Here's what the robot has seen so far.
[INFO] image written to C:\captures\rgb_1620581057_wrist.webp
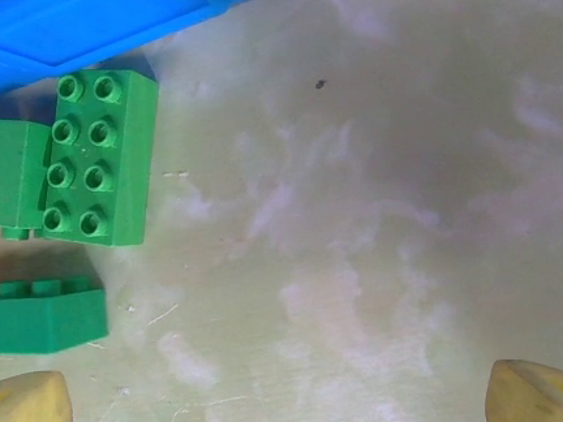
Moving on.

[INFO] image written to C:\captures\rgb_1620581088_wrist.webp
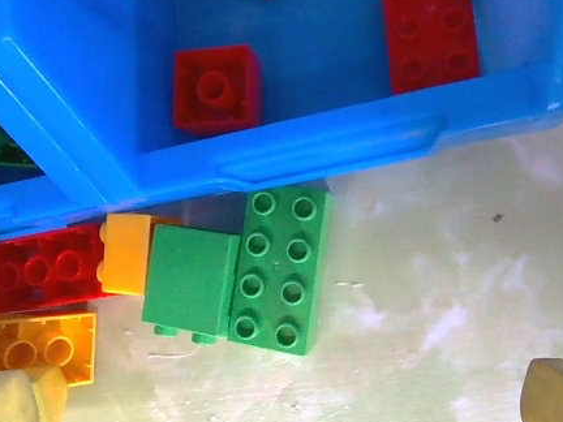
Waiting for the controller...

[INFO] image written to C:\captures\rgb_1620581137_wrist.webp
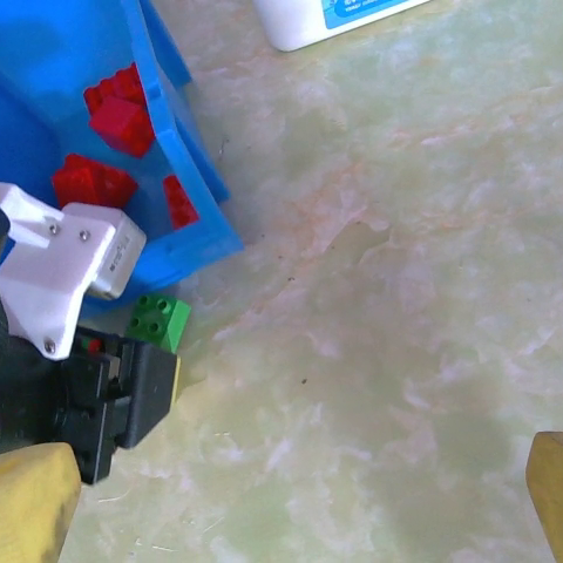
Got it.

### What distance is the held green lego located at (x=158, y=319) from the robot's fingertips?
Approx. 0.23 metres.

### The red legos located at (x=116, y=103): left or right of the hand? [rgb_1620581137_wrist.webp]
Left.

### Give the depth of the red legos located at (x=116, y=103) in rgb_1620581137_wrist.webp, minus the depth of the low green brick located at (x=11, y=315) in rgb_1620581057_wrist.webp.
0.20 metres.

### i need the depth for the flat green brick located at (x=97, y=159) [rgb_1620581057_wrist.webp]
Approx. 0.18 metres.

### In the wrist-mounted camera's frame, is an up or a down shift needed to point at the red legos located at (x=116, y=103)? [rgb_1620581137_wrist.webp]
Up.

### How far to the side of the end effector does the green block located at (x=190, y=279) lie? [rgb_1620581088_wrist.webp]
0.03 metres to the left.

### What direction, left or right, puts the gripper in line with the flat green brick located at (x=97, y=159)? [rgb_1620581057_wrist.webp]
Left.

